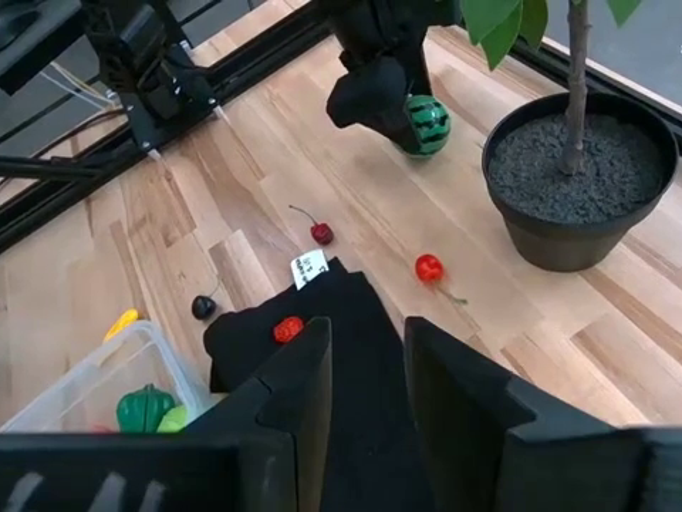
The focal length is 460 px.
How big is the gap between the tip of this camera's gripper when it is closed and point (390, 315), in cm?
30.4

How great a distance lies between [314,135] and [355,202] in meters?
0.126

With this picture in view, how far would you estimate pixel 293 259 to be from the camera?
0.473m

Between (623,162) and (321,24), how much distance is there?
1.596 feet

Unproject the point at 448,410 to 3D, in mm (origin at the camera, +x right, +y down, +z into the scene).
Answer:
(18, 25, 76)

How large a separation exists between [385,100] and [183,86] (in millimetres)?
367

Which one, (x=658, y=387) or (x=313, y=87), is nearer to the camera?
(x=658, y=387)

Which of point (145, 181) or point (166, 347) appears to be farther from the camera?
point (145, 181)

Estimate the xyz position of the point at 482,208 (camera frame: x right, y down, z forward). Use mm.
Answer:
(133, -45, 436)

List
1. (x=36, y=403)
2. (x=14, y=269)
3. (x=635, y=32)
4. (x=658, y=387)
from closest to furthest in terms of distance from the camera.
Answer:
(x=658, y=387), (x=36, y=403), (x=14, y=269), (x=635, y=32)

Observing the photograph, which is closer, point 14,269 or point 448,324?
point 448,324

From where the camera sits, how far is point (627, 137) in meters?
0.333

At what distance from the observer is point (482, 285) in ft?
1.302

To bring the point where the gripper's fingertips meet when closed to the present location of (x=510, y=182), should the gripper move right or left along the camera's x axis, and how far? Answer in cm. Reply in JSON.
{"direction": "right", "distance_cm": 11.7}

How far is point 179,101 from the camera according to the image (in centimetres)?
62.0

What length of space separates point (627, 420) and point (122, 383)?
0.431 m

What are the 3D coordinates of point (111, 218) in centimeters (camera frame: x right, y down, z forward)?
(-30.3, -5.0, 59.9)

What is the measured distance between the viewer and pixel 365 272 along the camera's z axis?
439 mm

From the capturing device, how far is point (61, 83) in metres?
2.317

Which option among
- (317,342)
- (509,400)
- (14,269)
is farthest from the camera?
(14,269)

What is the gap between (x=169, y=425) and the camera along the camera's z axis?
1.212 feet

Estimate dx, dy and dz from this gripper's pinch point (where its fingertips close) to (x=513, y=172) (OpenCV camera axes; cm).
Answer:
(12.1, -8.1, 23.8)

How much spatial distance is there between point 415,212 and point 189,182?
30.2 centimetres

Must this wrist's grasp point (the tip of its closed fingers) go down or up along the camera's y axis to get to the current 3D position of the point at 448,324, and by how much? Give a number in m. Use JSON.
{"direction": "down", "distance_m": 0.039}

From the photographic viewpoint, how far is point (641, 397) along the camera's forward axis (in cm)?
31.9

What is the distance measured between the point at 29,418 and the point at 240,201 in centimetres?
29.6

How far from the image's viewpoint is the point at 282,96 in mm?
622
